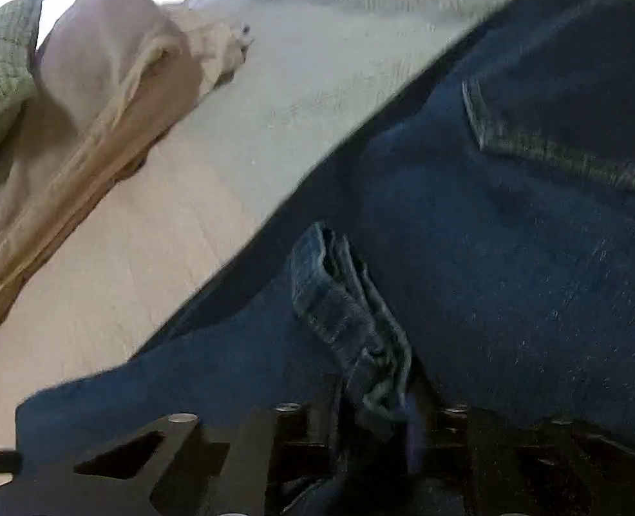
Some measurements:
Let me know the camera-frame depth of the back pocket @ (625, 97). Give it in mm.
around 176 millimeters
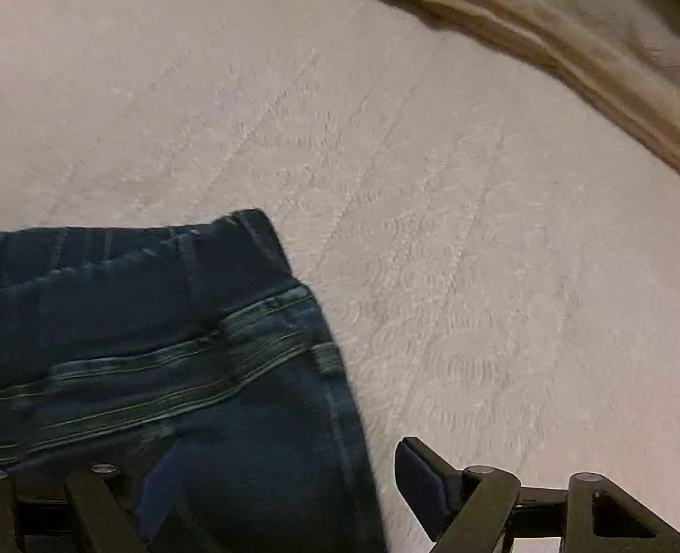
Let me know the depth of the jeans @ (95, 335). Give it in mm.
around 206 millimeters
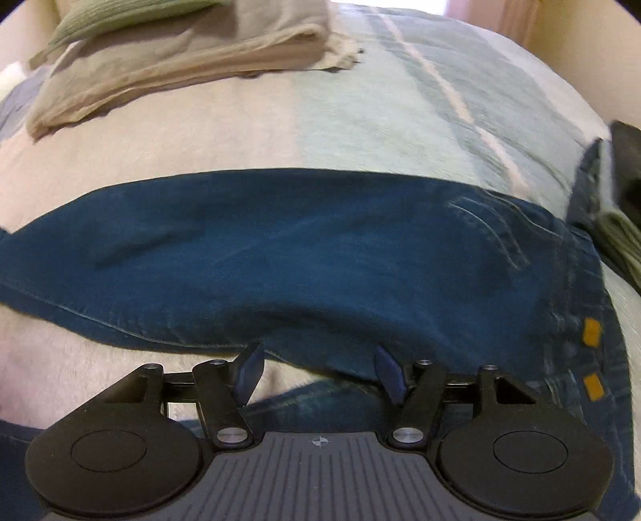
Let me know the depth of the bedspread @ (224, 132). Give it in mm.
around 368 millimeters
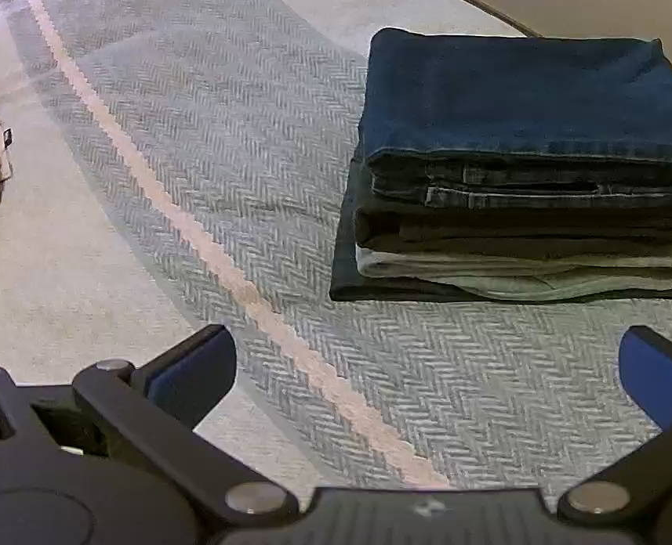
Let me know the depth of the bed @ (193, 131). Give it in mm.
around 606 millimeters
